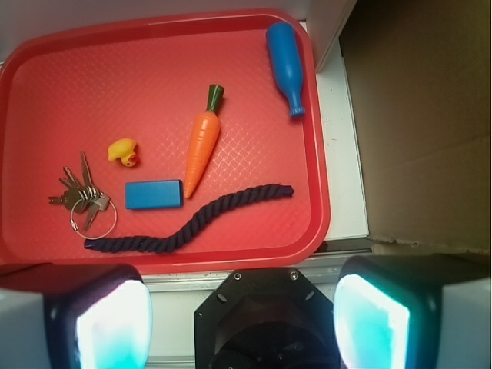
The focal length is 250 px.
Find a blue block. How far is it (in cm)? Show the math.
Pixel: (154, 193)
Edge pixels: (125, 196), (182, 193)
Size in pixels = √((182 - 125)² + (196 - 193)²) = 57 px
Real size ≈ 6.3 cm
Depth = focal length · real size / size in pixels = 250 · 6.3 / 57 = 27.6 cm
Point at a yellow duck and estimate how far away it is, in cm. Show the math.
Pixel: (122, 152)
Edge pixels: (107, 151), (135, 152)
Size in pixels = √((135 - 107)² + (152 - 151)²) = 28 px
Real size ≈ 3.0 cm
Depth = focal length · real size / size in pixels = 250 · 3.0 / 28 = 26.8 cm
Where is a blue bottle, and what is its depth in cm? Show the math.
Pixel: (287, 64)
Edge pixels: (273, 73), (302, 66)
Size in pixels = √((302 - 273)² + (73 - 66)²) = 30 px
Real size ≈ 3.2 cm
Depth = focal length · real size / size in pixels = 250 · 3.2 / 30 = 26.7 cm
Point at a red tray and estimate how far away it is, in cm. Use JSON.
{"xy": [47, 84], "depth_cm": 30.3}
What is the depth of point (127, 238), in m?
0.279
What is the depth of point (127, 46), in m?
0.304
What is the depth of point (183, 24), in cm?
29.4
